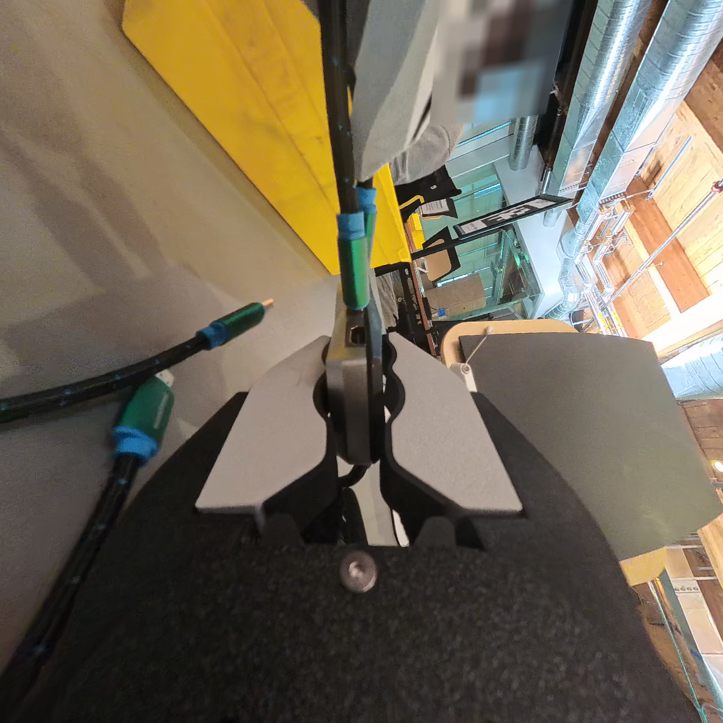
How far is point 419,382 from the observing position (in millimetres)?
97

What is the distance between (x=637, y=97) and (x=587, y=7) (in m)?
1.742

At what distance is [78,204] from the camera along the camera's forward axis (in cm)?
11.9

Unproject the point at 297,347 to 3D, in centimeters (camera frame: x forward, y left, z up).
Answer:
(26.3, 5.6, 1.3)

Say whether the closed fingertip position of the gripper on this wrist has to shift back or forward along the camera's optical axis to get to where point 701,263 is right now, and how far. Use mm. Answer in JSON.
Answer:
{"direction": "forward", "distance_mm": 3051}

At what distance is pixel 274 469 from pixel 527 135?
674.7 cm

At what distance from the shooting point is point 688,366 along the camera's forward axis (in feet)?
8.358

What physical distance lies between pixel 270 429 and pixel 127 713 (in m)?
0.050

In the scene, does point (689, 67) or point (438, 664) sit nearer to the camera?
point (438, 664)

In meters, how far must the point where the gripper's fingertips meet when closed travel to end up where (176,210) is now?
0.128

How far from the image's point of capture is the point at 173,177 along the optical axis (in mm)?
172

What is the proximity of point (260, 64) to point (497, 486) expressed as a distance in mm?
247

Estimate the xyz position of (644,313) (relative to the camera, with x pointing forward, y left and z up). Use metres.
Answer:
(4.253, -3.973, 0.668)

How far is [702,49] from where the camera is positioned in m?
2.183

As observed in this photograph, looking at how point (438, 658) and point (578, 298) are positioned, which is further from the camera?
point (578, 298)

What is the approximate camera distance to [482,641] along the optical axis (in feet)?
0.138

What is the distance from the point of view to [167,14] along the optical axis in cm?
15.4

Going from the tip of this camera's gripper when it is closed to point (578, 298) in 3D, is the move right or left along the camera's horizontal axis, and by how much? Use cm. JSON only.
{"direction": "right", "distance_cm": 326.4}

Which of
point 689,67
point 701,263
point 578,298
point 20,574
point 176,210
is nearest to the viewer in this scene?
point 20,574

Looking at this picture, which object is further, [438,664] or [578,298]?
[578,298]

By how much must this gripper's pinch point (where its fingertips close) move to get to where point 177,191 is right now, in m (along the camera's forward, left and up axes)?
(0.029, 0.104, 0.086)

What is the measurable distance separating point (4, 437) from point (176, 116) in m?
0.200

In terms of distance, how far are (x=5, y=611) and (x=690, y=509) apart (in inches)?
26.24

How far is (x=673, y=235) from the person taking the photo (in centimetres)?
286.0

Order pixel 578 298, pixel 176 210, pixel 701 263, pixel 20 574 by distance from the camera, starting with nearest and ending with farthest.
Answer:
pixel 20 574 < pixel 176 210 < pixel 701 263 < pixel 578 298

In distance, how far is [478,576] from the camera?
0.049 m

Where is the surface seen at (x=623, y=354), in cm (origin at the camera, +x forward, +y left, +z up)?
(49.7, -43.0, 1.1)
